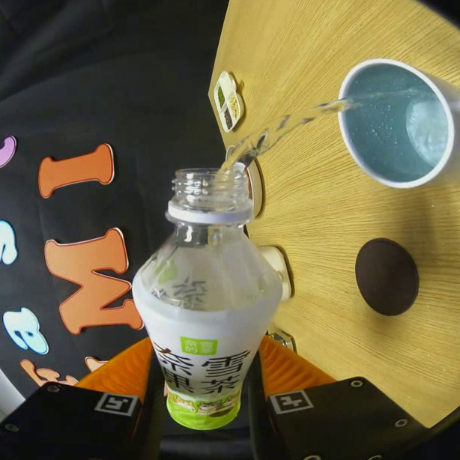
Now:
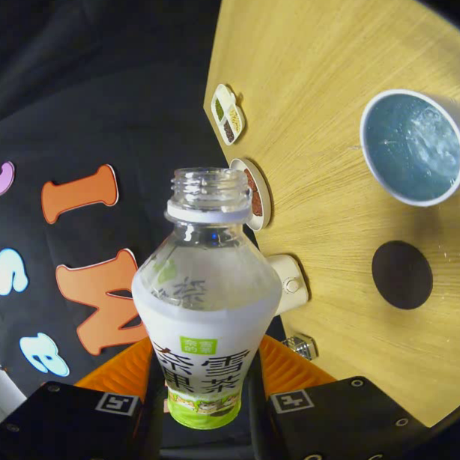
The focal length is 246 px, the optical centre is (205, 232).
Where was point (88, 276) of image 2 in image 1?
[76, 253]
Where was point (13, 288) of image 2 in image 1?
[1, 261]
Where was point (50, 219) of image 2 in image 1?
[45, 194]
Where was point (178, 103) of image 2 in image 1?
[184, 89]
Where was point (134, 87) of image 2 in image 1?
[143, 70]
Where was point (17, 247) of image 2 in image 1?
[10, 220]
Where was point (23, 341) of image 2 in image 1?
[7, 315]
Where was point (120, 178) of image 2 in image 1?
[117, 158]
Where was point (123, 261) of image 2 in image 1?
[111, 240]
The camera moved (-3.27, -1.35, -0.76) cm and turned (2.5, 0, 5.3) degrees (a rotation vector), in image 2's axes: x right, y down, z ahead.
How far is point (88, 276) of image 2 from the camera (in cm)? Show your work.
Same point in image 1: (76, 253)
Lens distortion: too large to triangulate
Depth ≈ 72.0 cm
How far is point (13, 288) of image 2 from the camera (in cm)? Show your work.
Same point in image 1: (1, 261)
Lens distortion: too large to triangulate
Depth ≈ 70.8 cm
